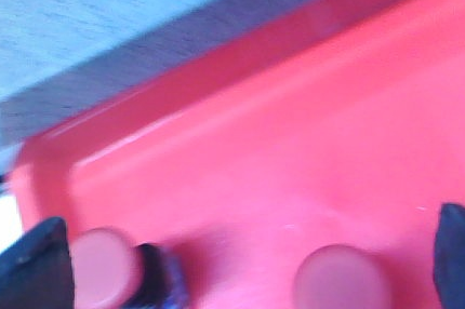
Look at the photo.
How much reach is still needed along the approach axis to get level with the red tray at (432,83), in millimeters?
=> The red tray at (432,83): 207 millimeters.
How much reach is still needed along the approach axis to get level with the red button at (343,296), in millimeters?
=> The red button at (343,296): 71 millimeters.
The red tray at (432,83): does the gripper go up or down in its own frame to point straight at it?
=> For pointing at the red tray at (432,83), the required vertical shift in the gripper's own frame is down.
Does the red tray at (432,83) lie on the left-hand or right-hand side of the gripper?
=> Right, as far as I can tell.
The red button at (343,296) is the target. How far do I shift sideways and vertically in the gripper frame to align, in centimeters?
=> Move the gripper 3.4 centimeters right and 7.1 centimeters down.
